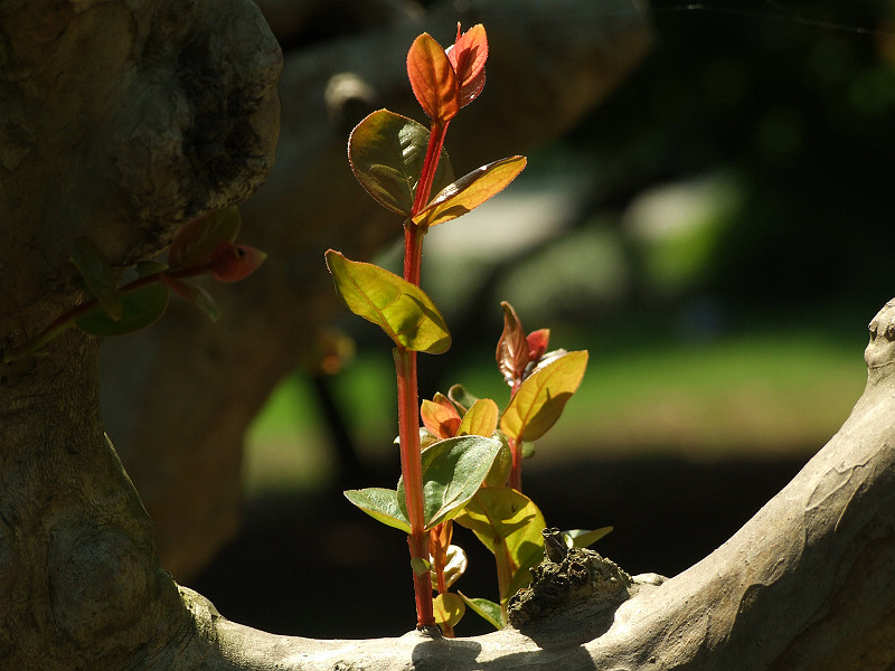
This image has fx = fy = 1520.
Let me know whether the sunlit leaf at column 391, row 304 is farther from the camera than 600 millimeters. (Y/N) N
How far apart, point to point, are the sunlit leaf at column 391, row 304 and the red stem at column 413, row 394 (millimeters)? 27 millimeters
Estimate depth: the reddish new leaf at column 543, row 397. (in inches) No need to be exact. 16 inches
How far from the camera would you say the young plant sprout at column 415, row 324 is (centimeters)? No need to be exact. 35 centimeters
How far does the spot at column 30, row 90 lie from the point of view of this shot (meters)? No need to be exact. 0.33 meters
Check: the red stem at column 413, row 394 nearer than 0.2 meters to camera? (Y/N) N
